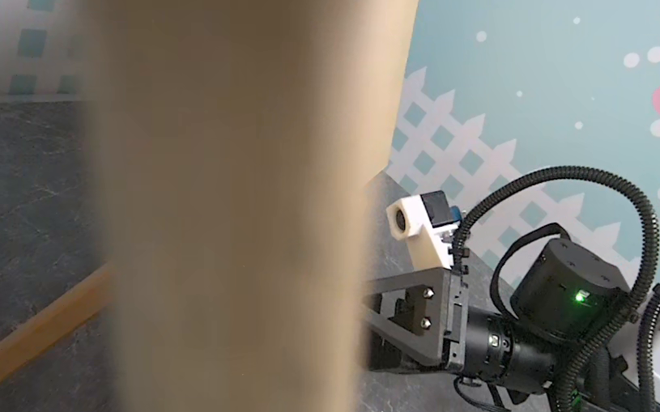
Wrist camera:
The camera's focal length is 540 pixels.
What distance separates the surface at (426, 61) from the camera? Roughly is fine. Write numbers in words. ninety centimetres
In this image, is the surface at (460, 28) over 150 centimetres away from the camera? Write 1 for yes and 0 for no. 0
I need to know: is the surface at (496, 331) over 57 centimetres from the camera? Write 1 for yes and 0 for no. 0
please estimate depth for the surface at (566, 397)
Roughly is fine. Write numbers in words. forty-four centimetres
